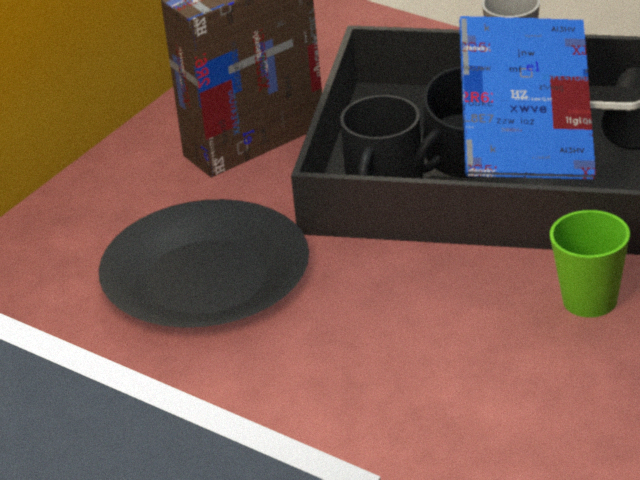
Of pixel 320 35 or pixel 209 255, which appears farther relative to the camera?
pixel 320 35

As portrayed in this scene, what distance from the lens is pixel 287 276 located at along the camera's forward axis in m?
2.122

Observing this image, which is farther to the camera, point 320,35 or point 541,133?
point 320,35

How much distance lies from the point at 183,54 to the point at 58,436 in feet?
2.681

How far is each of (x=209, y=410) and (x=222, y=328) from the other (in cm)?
70.7

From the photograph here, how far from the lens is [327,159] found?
90.38 inches

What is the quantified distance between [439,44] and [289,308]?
0.429 metres

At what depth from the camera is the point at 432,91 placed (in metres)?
2.239

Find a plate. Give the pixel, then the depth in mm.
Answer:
(203, 263), 2170 mm

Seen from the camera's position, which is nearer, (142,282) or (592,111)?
(142,282)

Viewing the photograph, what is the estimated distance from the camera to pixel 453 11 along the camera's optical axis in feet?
12.719

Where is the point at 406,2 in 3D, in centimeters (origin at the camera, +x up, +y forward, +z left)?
(44.2, 391.7, -16.1)

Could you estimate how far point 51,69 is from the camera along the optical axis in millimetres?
2440

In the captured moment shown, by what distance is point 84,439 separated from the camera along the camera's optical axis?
146.7 centimetres

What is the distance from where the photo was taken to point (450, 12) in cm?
387.5

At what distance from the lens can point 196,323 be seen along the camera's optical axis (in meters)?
2.066

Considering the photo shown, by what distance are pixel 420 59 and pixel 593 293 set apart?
0.468 metres

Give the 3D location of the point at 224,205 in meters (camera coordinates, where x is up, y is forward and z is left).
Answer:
(0.036, 2.221, 0.101)

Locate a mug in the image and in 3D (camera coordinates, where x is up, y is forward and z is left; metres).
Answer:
(381,137), at (0.107, 2.193, -0.064)
